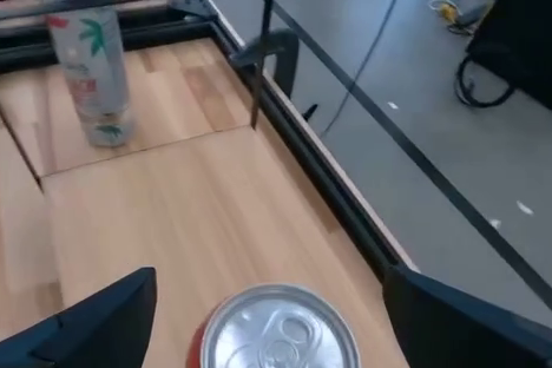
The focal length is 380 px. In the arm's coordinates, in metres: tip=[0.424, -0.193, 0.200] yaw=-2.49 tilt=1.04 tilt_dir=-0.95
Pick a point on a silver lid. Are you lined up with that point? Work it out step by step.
Silver lid: pixel (280, 357)
Spot straight below the gripper: (260, 340)
Gap right in the image ≈ 0.007 m
Gap up in the image ≈ -0.007 m
Image right, in the arm's axes = (cos(yaw), sin(yaw)) = (cos(-2.49), sin(-2.49)) = (-0.795, -0.606)
Image up, in the arm's axes = (-sin(yaw), cos(yaw)) = (0.606, -0.795)
Move = gap right × image right + gap up × image up = 0.007 × (-0.795, -0.606) + (-0.007) × (0.606, -0.795) = (-0.010, 0.001) m
Goal = tip + move = (0.424, -0.193) + (-0.010, 0.001) = (0.414, -0.192) m
Length of the move = √((-0.010)² + 0.001²) = 0.010 m
Lined up (within 0.02 m)? 0.010 < 0.02, so yes
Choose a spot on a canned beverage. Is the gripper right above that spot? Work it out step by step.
Canned beverage: pixel (85, 33)
Spot straight below the gripper: (260, 340)
Gap right in the image ≈ -0.135 m
Gap up in the image ≈ 0.252 m
Image right, in the arm's axes = (cos(yaw), sin(yaw)) = (cos(-2.49), sin(-2.49)) = (-0.795, -0.606)
Image up, in the arm's axes = (-sin(yaw), cos(yaw)) = (0.606, -0.795)
Move = gap right × image right + gap up × image up = -0.135 × (-0.795, -0.606) + 0.252 × (0.606, -0.795) = (0.260, -0.119) m
Goal = tip + move = (0.424, -0.193) + (0.260, -0.119) = (0.684, -0.312) m
Length of the move = √(0.260² + (-0.119)²) = 0.286 m
Lined up (within 0.02 m)? 0.286 ≥ 0.02, so no
